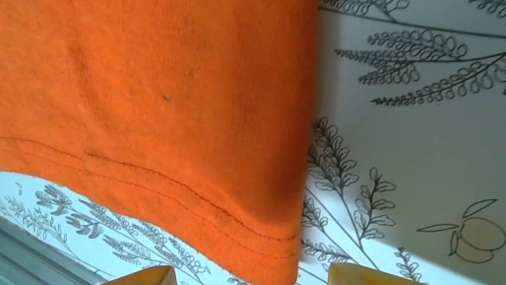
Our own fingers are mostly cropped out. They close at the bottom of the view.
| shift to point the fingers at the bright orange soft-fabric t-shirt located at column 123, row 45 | left 4cm; up 5cm |
